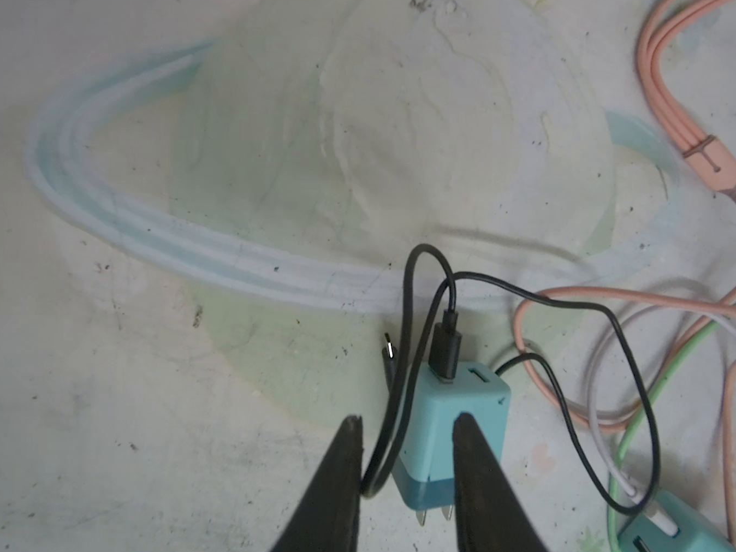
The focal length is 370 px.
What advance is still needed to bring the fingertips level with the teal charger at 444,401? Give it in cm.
3.3 cm
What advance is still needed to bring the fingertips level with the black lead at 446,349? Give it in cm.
4.8 cm
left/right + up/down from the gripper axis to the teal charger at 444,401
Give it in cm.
right: 1.4 cm, then down: 2.7 cm
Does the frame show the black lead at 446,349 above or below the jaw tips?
above
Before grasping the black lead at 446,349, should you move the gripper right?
yes
